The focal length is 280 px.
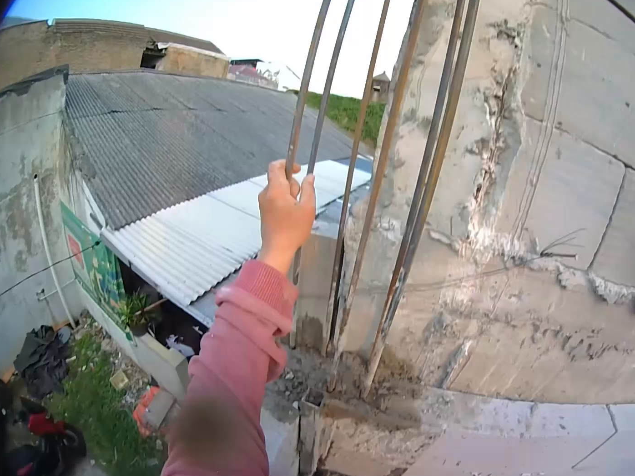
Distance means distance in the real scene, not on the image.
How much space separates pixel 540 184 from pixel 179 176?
401.6cm

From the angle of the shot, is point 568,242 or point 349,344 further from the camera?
point 349,344

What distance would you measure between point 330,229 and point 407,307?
0.614ft

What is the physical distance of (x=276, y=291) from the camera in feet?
1.047

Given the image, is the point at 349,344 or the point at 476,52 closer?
the point at 476,52

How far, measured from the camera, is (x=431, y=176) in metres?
0.256

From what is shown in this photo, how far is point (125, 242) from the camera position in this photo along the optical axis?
2.204 m

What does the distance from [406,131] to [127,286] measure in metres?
3.524

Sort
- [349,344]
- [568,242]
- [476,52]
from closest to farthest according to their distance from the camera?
[476,52], [568,242], [349,344]

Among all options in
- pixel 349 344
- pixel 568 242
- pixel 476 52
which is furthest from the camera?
pixel 349 344

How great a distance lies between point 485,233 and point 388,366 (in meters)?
0.326

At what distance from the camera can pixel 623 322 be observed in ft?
0.891

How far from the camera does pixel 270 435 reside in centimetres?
36.7

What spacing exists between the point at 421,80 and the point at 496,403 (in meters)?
0.618

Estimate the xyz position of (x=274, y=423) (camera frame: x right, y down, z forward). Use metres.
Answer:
(-0.087, 0.304, 0.388)

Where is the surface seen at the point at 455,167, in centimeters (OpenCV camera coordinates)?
(18.2, -9.6, 33.4)

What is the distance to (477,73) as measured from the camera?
282 mm

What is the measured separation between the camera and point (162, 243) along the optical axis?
242.2cm

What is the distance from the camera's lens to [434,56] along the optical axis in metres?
0.302

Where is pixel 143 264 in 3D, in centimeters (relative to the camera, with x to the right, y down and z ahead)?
(-147.5, 20.9, 200.7)

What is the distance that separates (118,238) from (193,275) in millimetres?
964

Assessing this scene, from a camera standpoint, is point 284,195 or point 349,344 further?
point 349,344

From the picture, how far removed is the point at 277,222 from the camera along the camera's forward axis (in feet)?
1.082
